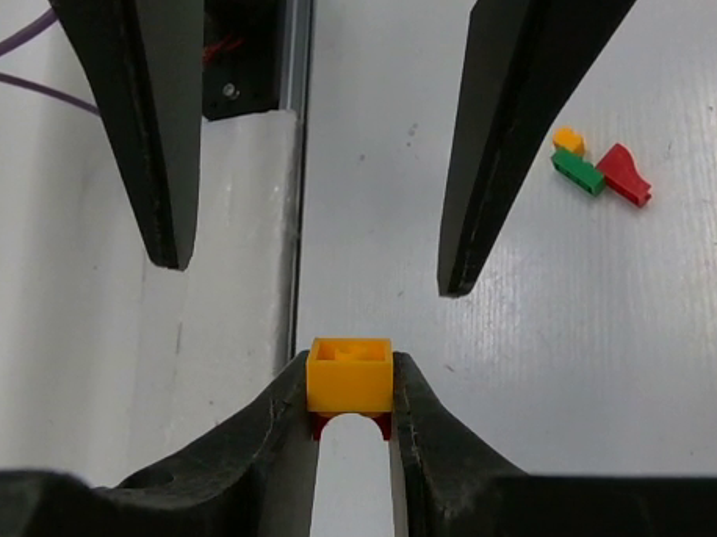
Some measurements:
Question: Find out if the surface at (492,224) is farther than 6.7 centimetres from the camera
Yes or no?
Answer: yes

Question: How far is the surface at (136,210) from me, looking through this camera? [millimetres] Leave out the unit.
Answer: 108

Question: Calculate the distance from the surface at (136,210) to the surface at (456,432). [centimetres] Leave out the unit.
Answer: 6.6

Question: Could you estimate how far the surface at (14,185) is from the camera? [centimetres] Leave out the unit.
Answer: 61.6

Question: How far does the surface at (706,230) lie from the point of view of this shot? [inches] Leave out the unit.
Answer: 12.7

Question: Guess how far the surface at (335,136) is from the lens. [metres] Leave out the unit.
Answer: 0.450

